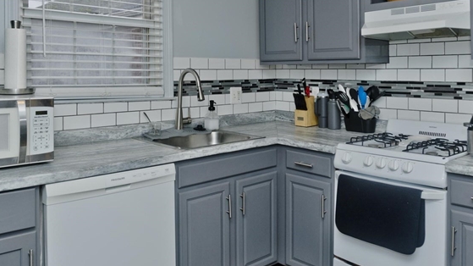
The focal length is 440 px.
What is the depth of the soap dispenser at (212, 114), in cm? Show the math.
Edge pixels: (211, 100), (211, 131)
Actual size ≈ 21.9 cm
Size in pixels = 131 - 100 = 31 px
Distance = focal length × actual size / size in pixels = 440 × 21.9 / 31 = 310.8 cm
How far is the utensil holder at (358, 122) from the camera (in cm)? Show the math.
Edge pixels: (343, 120), (376, 124)
Actual size ≈ 22.8 cm
Size in pixels = √((376 - 343)² + (124 - 120)²) = 33 px
Distance = focal length × actual size / size in pixels = 440 × 22.8 / 33 = 304.0 cm
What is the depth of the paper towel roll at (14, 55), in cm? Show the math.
Edge pixels: (16, 20), (16, 90)
Actual size ≈ 34.7 cm
Size in pixels = 90 - 20 = 70 px
Distance = focal length × actual size / size in pixels = 440 × 34.7 / 70 = 218.1 cm
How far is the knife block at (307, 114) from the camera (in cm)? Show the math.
Edge pixels: (306, 96), (306, 127)
Actual size ≈ 23.7 cm
Size in pixels = 127 - 96 = 31 px
Distance = focal length × actual size / size in pixels = 440 × 23.7 / 31 = 336.4 cm
